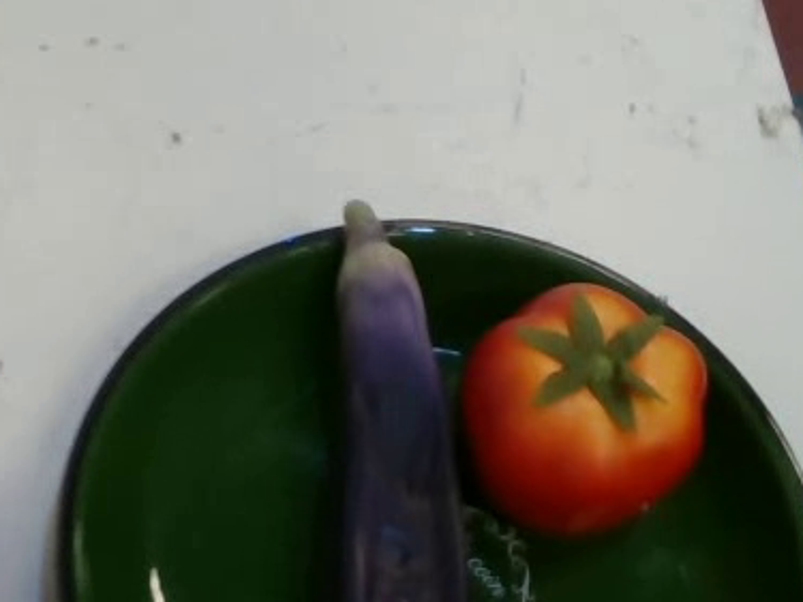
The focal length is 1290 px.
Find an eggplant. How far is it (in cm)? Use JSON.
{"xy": [403, 596], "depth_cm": 35.7}
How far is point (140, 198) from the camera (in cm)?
47.1
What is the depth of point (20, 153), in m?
0.477
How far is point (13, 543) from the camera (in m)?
0.402
